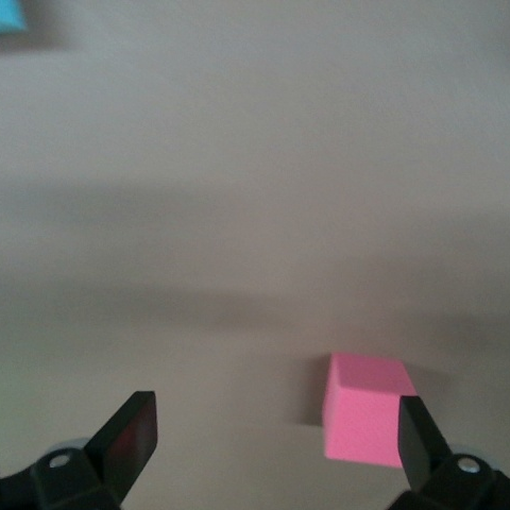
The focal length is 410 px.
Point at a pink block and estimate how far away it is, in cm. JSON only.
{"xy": [366, 387], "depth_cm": 30.1}
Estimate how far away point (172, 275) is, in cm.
33.2
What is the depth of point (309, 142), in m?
0.297
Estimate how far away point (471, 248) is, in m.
0.321
